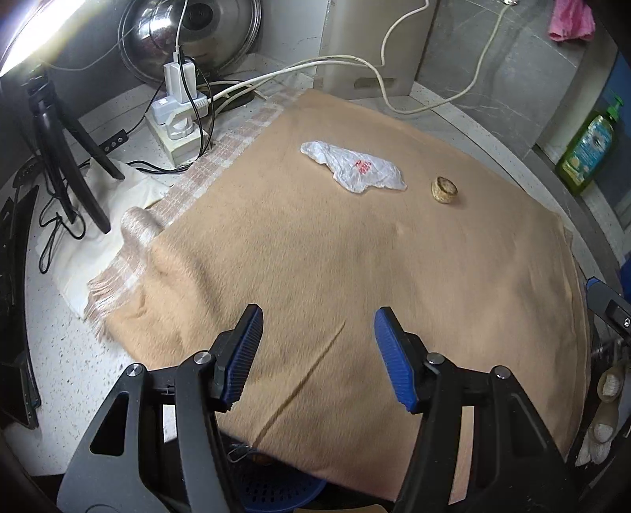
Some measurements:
The surface at column 514, row 178 and the surface at column 258, row 184: which one is nearer to the camera?
surface at column 258, row 184
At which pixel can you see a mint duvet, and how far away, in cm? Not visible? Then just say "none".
none
How far back is the surface at column 517, row 197 relative to the surface at column 296, row 431, as seen by the camera, in cm?
20.8
Where in the image do you see any cloth, and how far from the camera (in cm)? Not visible? Then just say "none".
column 355, row 276, 20.8 cm
how far the surface at column 367, row 126 from the wrapper at column 353, row 168
In cm, please. Not visible? Then just say "none".
12.9
